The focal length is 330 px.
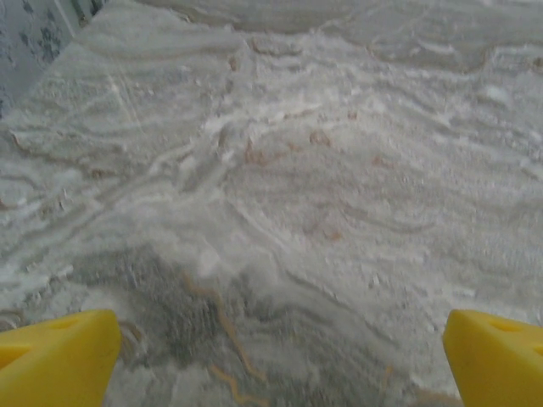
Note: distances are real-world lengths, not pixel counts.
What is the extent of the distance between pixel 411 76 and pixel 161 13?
0.26 metres

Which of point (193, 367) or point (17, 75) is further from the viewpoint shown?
point (17, 75)

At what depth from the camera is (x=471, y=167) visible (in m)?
0.20

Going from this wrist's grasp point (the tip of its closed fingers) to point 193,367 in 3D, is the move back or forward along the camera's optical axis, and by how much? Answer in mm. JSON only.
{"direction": "forward", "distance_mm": 47}

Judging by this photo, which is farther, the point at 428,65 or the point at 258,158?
the point at 428,65

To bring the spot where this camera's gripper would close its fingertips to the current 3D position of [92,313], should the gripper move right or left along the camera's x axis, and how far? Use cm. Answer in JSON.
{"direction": "left", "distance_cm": 4.9}

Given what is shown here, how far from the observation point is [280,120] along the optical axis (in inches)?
9.19

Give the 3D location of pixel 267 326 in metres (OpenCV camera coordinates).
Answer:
(-0.004, 0.055, 0.149)

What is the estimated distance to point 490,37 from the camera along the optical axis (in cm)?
29.2

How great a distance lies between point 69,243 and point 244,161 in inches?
4.28

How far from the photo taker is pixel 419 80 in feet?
0.84

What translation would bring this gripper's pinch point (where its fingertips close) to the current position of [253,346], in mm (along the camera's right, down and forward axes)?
(-11, 27, 51)

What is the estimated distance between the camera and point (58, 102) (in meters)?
0.26

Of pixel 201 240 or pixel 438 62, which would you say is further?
pixel 438 62

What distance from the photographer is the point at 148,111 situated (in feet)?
0.81

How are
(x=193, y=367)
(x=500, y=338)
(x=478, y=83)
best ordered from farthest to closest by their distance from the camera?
(x=478, y=83)
(x=193, y=367)
(x=500, y=338)

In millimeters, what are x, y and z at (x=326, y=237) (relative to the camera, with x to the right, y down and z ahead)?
(27, 18, 176)

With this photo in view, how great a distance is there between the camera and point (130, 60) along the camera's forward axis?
29.0 cm

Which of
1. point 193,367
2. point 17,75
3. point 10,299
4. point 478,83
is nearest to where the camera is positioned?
point 193,367

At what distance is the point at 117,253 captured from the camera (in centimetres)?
17.4

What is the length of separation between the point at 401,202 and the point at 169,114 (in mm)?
171

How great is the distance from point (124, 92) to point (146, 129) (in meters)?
0.05

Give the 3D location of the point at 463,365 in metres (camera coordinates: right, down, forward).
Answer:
(0.049, 0.042, 0.085)

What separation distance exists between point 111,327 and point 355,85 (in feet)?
0.76

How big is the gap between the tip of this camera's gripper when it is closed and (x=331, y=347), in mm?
61

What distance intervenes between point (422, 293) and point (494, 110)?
157 mm

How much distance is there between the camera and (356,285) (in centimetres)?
15.9
